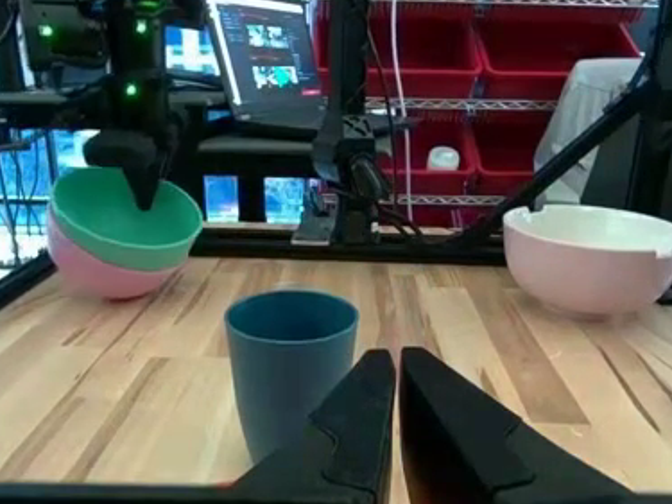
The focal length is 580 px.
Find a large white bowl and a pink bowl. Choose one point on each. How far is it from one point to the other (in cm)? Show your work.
Large white bowl: at (595, 257), depth: about 53.6 cm
Pink bowl: at (103, 280), depth: about 58.9 cm
Gap across the image: about 47.8 cm
Depth gap = 58.9 - 53.6 = 5.3 cm
Total distance = sqrt(gap across the image^2 + depth gap^2) = sqrt(47.8^2 + 5.3^2) = 48.1 cm
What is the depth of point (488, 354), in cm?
52.1
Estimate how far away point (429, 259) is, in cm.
76.8
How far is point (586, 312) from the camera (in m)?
0.60
